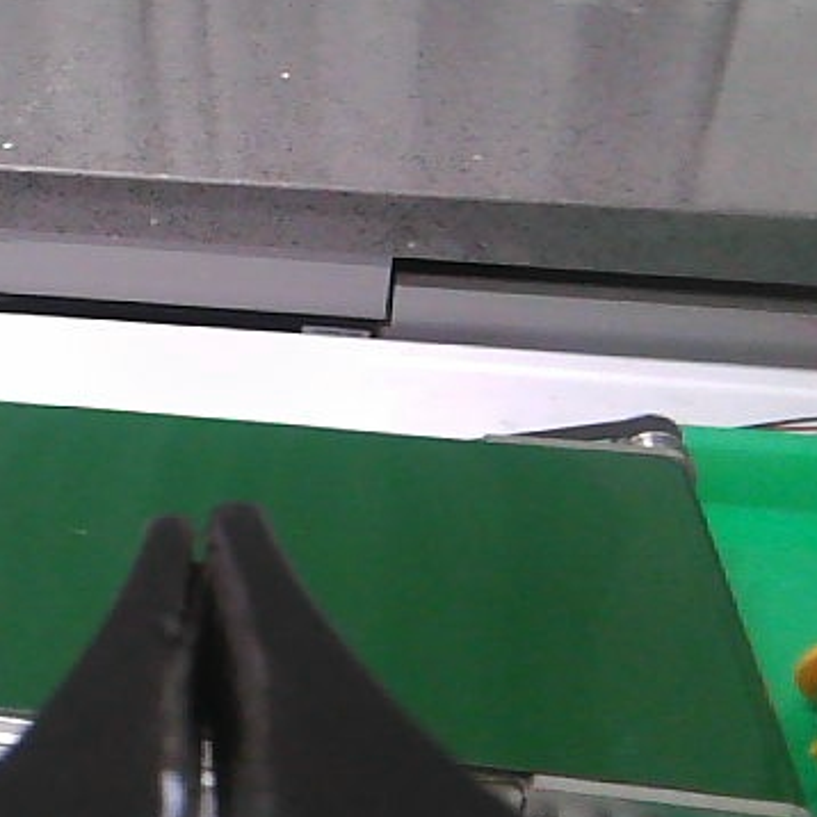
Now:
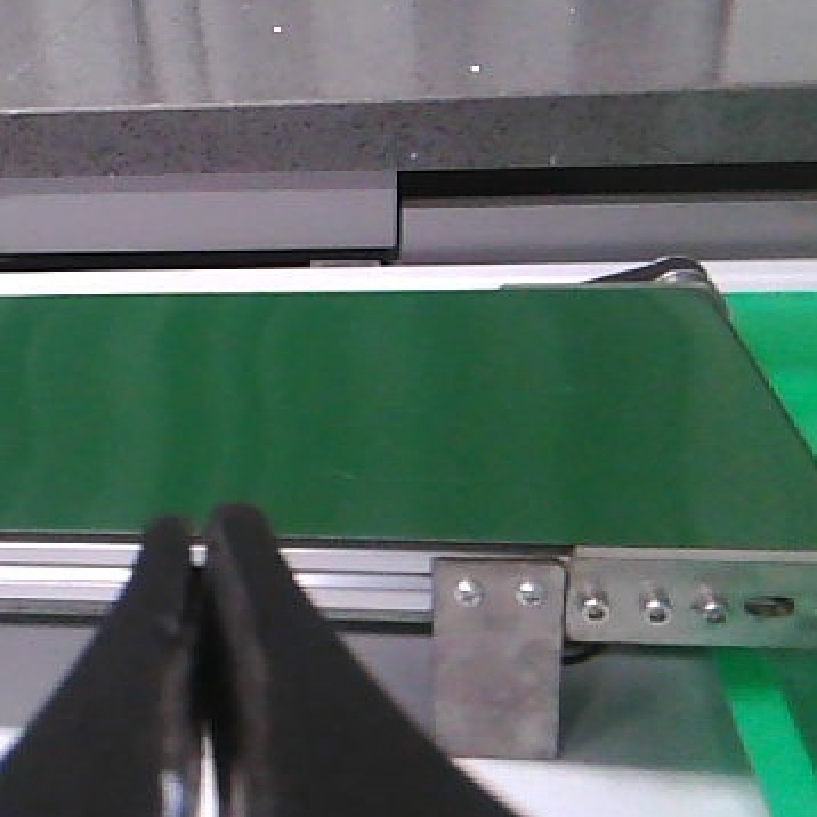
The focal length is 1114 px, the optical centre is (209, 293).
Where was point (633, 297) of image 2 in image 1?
[608, 463]
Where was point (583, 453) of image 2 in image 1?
[548, 658]
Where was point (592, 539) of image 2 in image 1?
[549, 767]
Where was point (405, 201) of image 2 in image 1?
[398, 278]
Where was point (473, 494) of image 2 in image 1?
[445, 700]
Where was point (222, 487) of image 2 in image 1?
hidden
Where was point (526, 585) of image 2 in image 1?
hidden
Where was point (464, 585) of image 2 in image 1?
hidden
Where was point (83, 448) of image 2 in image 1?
[86, 606]
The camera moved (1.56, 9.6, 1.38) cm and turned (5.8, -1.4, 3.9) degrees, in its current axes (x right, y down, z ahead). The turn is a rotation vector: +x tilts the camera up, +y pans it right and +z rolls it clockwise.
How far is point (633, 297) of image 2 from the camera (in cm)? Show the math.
In image 1: (608, 463)
Lens distortion: small
With the camera's turn undone = (608, 463) rotated by (-5.8, 1.4, -3.9) degrees = (662, 553)
Parallax in y = 553 − 297 = 256 px
Pixels from centre = 553 − 293 = 260 px
Depth = (focal length × move down − pixels from centre × move ahead) ÷ parallax = (1114 × 9.6 − 260 × 1.38) ÷ 256 = (10694.4 − 358.8) ÷ 256 = 10335.6 ÷ 256 = 40.4 cm
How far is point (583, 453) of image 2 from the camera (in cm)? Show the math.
In image 1: (548, 658)
Lens distortion: small
With the camera's turn undone = (548, 658) rotated by (-5.8, 1.4, -3.9) degrees = (621, 765)
Parallax in y = 765 − 453 = 312 px
Pixels from centre = 765 − 293 = 472 px
Depth = (focal length × move down − pixels from centre × move ahead) ÷ parallax = (1114 × 9.6 − 472 × 1.38) ÷ 312 = (10694.4 − 651.36) ÷ 312 = 10043.04 ÷ 312 = 32.2 cm
